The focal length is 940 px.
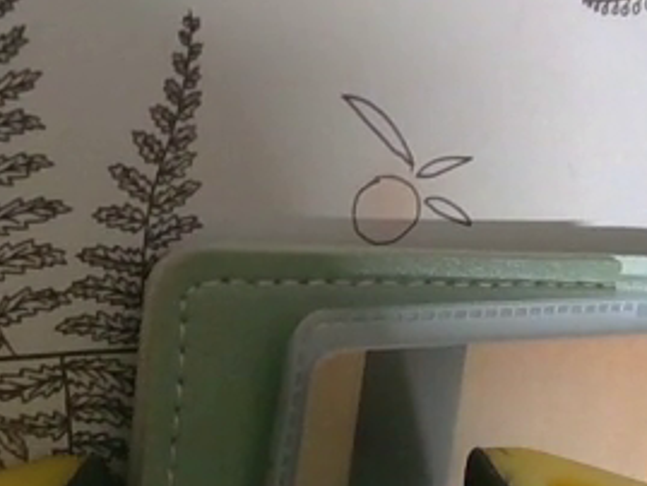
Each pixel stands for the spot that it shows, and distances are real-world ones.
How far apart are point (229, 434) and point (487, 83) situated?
0.157ft

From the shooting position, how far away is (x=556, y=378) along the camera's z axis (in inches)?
4.38

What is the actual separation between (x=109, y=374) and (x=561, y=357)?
5.1 cm

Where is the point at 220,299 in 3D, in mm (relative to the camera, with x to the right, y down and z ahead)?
(-10, 5, 92)

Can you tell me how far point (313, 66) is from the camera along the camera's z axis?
96mm

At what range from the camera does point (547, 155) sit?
0.113 metres

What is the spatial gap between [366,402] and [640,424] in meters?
0.041

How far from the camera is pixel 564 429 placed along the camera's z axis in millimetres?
114

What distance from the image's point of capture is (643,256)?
0.124 meters

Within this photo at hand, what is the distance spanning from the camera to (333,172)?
0.328ft

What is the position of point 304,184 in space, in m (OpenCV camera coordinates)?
(-0.002, -0.006, 0.099)

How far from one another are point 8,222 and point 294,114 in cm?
3.1

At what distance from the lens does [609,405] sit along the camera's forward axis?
0.382 feet

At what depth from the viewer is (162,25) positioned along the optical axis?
0.088 metres

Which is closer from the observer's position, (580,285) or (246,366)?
(246,366)

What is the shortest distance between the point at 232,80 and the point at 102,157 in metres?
0.015

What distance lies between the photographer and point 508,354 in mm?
107

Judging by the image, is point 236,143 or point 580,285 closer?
point 236,143

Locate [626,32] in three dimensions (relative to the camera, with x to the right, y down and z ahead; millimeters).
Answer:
(37, -26, 115)
